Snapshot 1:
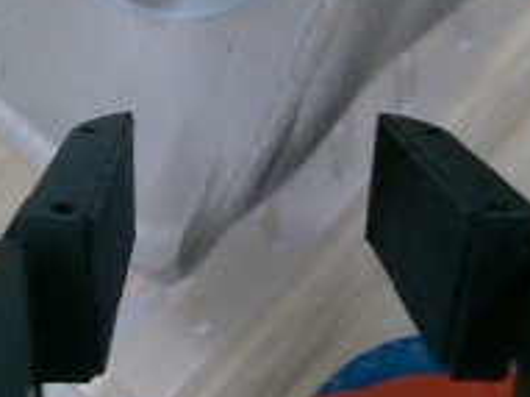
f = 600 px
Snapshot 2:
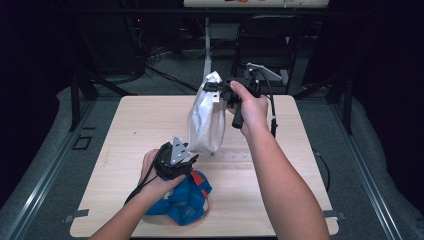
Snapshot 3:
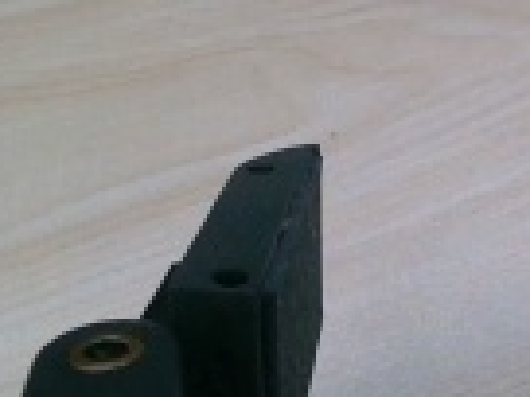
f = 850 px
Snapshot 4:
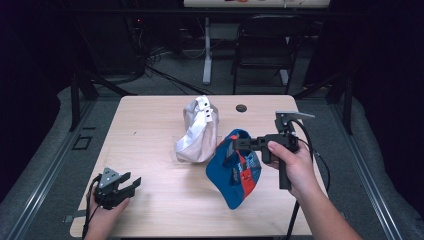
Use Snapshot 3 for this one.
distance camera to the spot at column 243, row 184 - 0.101 m
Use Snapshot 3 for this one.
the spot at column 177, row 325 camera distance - 0.080 m
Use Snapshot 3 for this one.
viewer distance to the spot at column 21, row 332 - 0.168 m
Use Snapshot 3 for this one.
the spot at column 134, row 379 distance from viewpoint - 0.072 m
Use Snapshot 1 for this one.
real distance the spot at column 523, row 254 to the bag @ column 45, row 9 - 0.154 m
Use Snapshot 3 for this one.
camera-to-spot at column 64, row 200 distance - 0.185 m
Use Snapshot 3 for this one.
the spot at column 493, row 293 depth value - 0.158 m
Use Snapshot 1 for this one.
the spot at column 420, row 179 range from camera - 0.095 m
